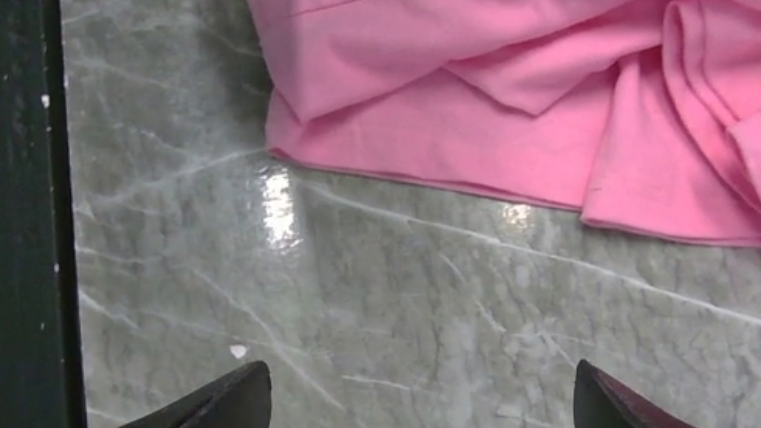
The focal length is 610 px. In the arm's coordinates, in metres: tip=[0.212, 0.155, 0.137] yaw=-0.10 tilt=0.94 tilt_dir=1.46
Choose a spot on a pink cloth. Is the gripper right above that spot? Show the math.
Pink cloth: pixel (695, 89)
Going straight down, the gripper lands at: (427, 363)
Error right in the picture ≈ 0.119 m
Error up in the picture ≈ 0.120 m
Picture right, in the arm's axes = (cos(yaw), sin(yaw)) = (cos(-0.10), sin(-0.10)) = (0.995, -0.100)
Picture up, in the arm's axes = (-sin(yaw), cos(yaw)) = (0.100, 0.995)
Move = error right × picture right + error up × picture up = 0.119 × (0.995, -0.100) + 0.120 × (0.100, 0.995) = (0.130, 0.107) m
Goal = tip + move = (0.212, 0.155) + (0.130, 0.107) = (0.342, 0.262) m
Length of the move = √(0.130² + 0.107²) = 0.168 m
Lined up (within 0.02 m)? 0.168 ≥ 0.02, so no
